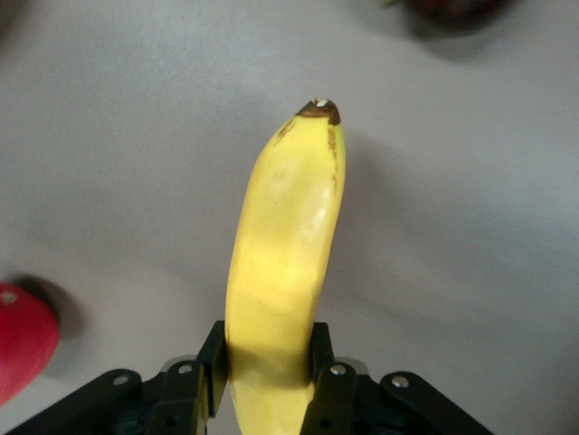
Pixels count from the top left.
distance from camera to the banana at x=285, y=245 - 12.6 cm.
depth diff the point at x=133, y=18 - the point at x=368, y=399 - 8.1 cm.
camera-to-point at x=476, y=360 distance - 20.9 cm.
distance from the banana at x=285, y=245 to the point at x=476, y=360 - 15.9 cm.
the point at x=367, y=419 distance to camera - 10.7 cm.
